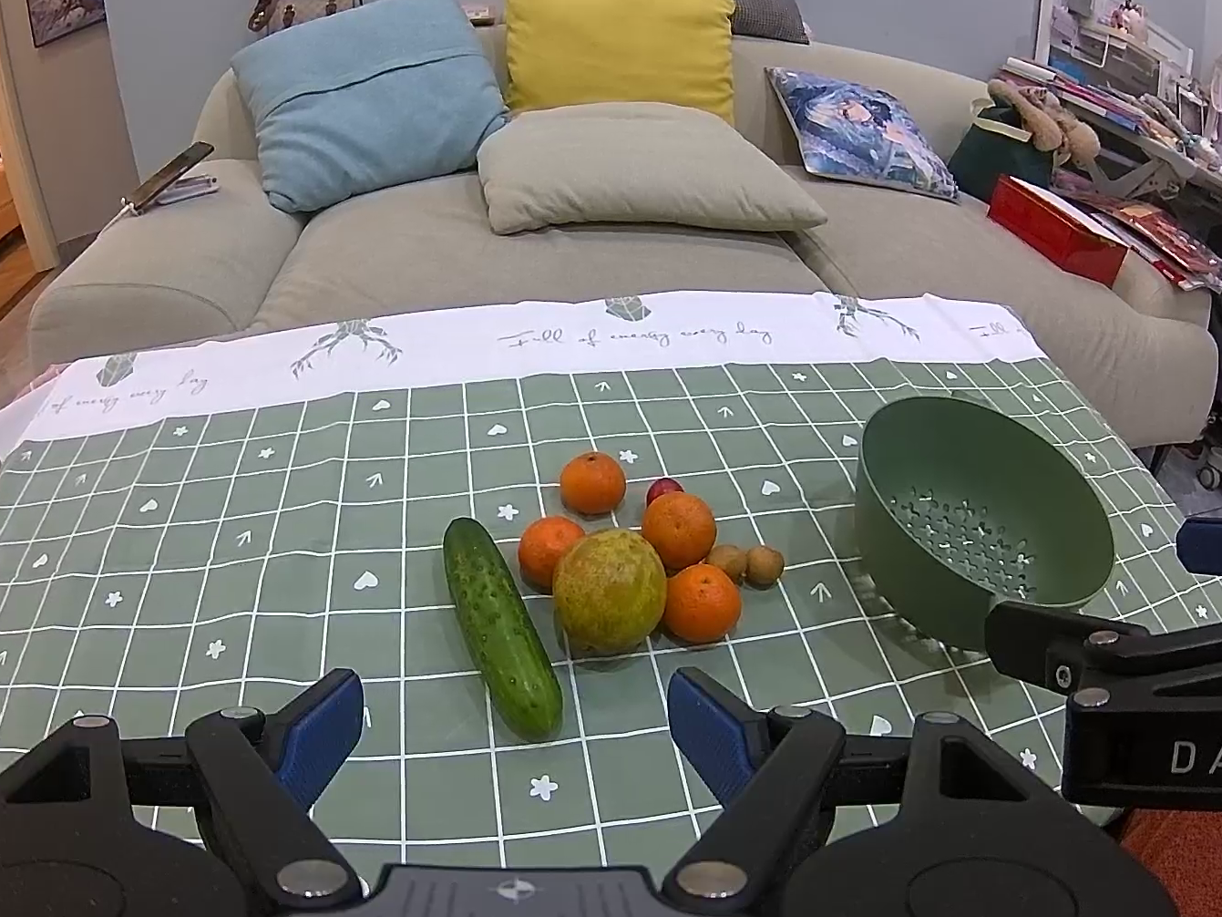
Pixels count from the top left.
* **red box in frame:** yes
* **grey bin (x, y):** grey bin not visible
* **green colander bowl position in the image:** (981, 521)
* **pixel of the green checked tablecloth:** (193, 549)
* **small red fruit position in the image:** (664, 488)
